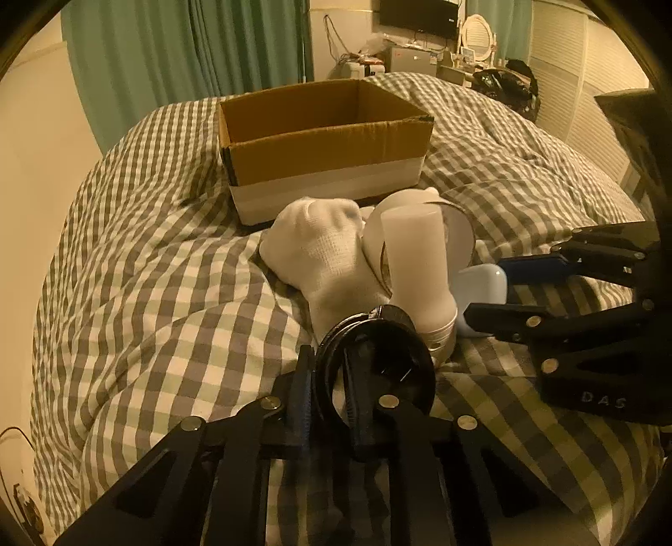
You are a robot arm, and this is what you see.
Between the cardboard box located at column 323, row 147 and the white bottle located at column 420, row 269, how far is it?
Options: 3.1 inches | 5.9 inches
Answer: 5.9 inches
With the white bottle located at column 420, row 269 as zero, what's the depth of the cardboard box located at column 323, row 147?
Options: 3.2 inches | 1.7 inches
Answer: 3.2 inches
Is the surface at column 350, row 148 more in the foreground than the surface at column 324, row 251?
Options: No | Yes
Answer: No
delta depth the surface at column 286, row 145 vs the checked duvet located at column 139, row 303?
Options: 2.6 inches | 1.4 inches
Answer: 2.6 inches
Please tell me the depth of the surface at column 332, row 228 as seen from the camera.
Options: 6.4 inches | 12.9 inches
Answer: 6.4 inches
The surface at column 201, row 271 and the surface at column 425, row 334: which one is nearer to the camera?
Options: the surface at column 425, row 334 | the surface at column 201, row 271
Answer: the surface at column 425, row 334
